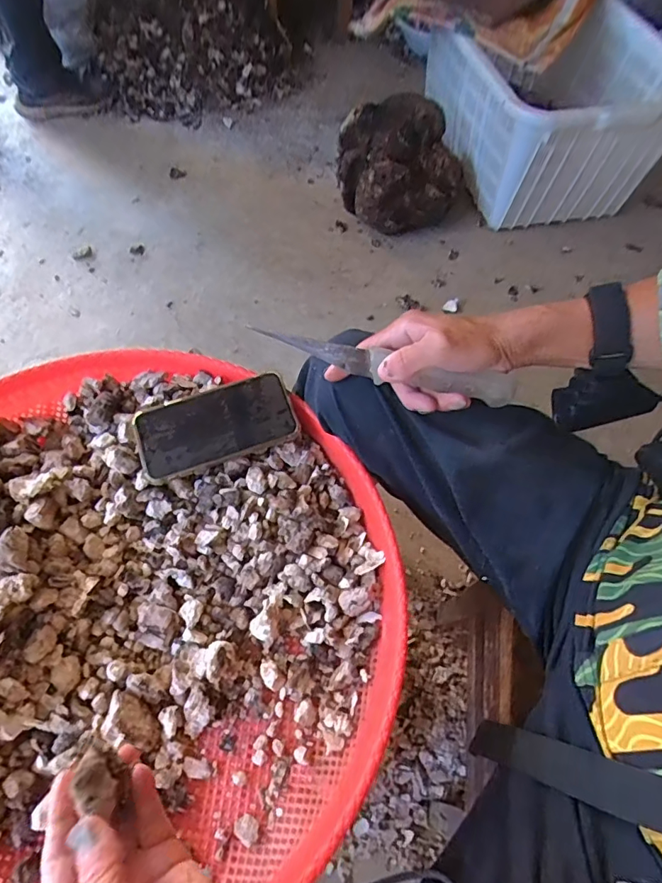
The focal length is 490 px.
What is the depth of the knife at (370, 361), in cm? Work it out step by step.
Opposite edges: (251, 329), (512, 382)
Physical size across the view ≈ 21.6 cm
Size in pixels = √((512 − 251)² + (382 − 329)²) = 266 px
Distance from the camera = focal length × physical size ÷ size in pixels = 490 × 21.6 ÷ 266 = 39.8 cm
